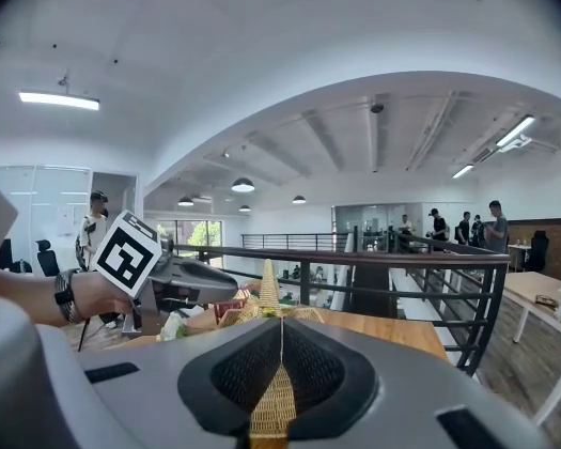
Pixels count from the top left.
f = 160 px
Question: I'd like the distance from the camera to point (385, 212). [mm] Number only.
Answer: 4973

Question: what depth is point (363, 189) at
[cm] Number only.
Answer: 523.2

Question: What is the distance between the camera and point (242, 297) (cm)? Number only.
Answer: 65.3

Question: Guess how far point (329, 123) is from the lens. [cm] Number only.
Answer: 328.7

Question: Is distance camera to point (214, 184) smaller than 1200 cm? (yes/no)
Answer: yes

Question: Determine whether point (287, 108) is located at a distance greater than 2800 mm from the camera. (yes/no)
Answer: no

